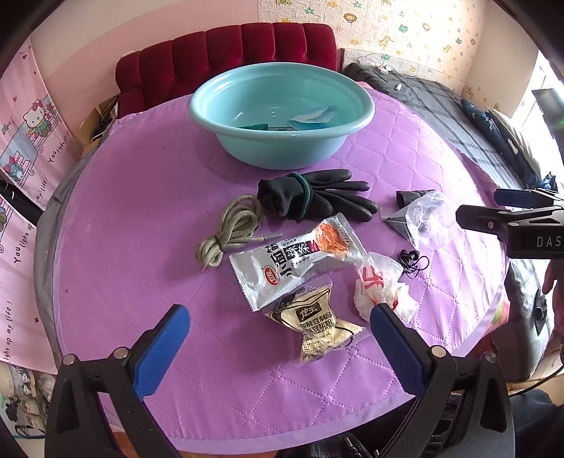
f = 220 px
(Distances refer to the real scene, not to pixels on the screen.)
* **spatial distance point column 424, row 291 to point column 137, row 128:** 61.6 cm
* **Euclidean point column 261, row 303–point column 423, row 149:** 41.2 cm
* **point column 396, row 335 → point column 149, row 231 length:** 29.6 cm
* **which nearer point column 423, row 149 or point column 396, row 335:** Point column 396, row 335
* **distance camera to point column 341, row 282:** 23.6 cm
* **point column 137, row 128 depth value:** 36.6 cm
